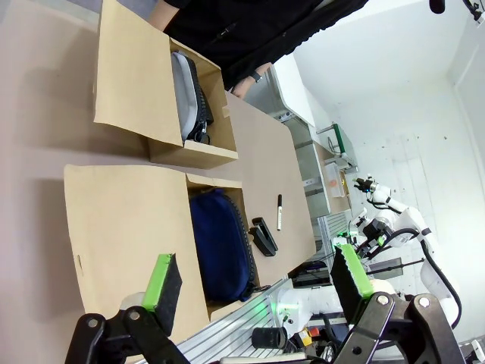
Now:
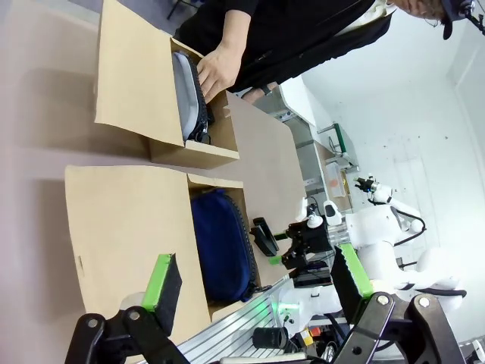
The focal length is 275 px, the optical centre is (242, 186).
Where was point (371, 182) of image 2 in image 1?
[370, 182]
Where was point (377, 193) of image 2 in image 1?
[376, 194]
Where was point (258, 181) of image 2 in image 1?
[257, 181]
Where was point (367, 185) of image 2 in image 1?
[366, 185]
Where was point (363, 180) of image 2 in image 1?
[362, 180]
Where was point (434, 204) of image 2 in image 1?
[433, 204]
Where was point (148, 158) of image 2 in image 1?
[148, 158]
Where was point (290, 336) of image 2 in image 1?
[289, 336]
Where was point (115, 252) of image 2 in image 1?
[114, 251]
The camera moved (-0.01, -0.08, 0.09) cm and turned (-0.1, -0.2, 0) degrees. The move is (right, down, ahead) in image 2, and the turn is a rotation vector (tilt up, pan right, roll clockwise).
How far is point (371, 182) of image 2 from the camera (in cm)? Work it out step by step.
In image 1: (370, 182)
Lens distortion: too large to triangulate
Estimated depth ≈ 207.2 cm
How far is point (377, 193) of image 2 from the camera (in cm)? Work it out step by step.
In image 1: (376, 194)
Lens distortion: too large to triangulate
Estimated depth ≈ 194.4 cm
